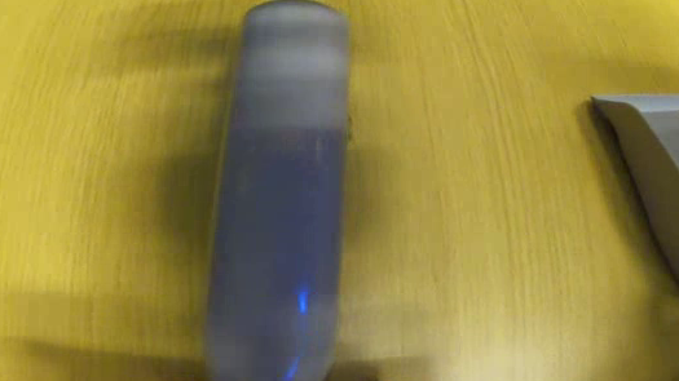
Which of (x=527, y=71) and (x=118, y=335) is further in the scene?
(x=527, y=71)

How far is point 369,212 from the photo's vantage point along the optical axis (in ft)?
0.550

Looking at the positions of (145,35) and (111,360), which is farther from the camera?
(145,35)

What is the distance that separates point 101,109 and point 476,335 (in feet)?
0.669

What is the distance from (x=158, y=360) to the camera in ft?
0.453

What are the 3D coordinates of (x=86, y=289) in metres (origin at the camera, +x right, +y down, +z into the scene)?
(-0.104, 0.046, 0.144)

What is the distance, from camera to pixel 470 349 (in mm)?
154

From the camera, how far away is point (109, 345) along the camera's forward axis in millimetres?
137

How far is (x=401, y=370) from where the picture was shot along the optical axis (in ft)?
0.490

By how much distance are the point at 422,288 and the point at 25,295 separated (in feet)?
0.568

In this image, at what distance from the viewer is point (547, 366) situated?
0.153m

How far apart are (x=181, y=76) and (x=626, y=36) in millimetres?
282

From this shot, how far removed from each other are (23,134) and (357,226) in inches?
6.81

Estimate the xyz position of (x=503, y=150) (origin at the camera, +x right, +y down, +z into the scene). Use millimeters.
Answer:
(77, -22, 181)

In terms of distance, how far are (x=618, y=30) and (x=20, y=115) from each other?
0.372m

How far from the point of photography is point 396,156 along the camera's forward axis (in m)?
0.176

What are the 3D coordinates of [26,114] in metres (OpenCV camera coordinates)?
(-0.160, -0.048, 0.167)

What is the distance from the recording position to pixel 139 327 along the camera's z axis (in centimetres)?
14.1

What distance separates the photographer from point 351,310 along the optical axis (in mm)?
155

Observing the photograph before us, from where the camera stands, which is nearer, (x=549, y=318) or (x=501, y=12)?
(x=549, y=318)

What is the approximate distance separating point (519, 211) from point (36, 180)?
8.76 inches
